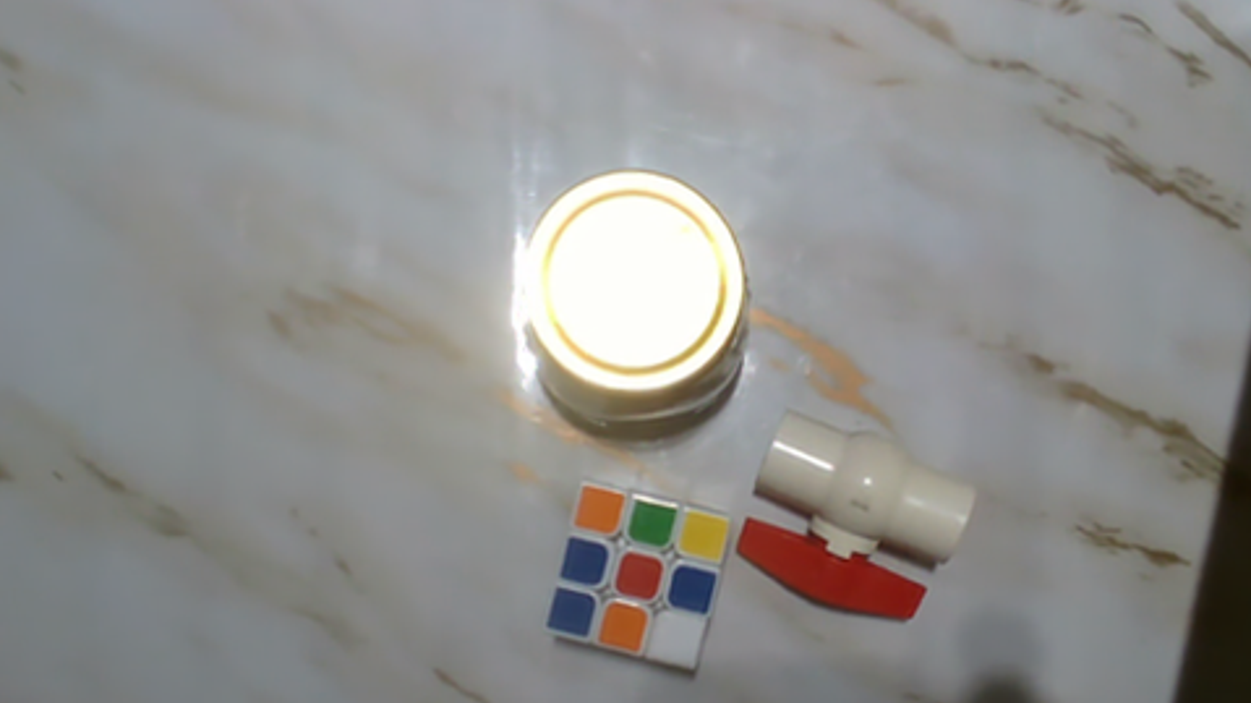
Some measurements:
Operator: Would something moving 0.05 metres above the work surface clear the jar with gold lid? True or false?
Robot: false
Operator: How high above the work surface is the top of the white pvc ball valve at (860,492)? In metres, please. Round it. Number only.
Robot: 0.04
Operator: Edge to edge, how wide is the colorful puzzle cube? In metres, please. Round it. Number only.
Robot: 0.05
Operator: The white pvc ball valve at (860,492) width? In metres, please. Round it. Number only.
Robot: 0.05
